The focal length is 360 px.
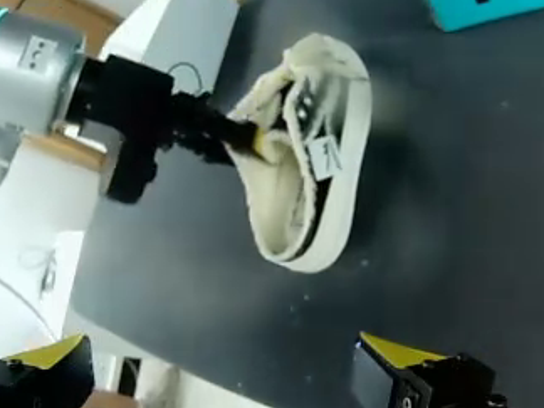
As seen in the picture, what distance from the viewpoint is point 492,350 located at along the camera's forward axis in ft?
0.660

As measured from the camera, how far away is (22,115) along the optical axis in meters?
0.213

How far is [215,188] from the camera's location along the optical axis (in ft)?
1.572

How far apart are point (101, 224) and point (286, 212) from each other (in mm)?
556

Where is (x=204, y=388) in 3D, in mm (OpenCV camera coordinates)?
(-271, 785, 1349)

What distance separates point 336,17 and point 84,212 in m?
1.463

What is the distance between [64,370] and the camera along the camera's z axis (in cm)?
7.8

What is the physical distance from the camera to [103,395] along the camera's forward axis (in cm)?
125.9

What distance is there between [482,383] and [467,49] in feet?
1.073

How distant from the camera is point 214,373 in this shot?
36.3 centimetres

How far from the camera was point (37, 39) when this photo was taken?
198 millimetres

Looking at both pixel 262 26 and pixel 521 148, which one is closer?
pixel 521 148

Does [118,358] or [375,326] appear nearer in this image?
[375,326]

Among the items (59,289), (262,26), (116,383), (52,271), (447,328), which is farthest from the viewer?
(116,383)

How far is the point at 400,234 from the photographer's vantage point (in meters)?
0.285

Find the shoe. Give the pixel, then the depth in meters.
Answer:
(309, 163), 0.290 meters

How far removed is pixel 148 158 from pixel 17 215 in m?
1.421

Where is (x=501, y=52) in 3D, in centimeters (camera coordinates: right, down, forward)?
(22.1, -14.2, 26.3)
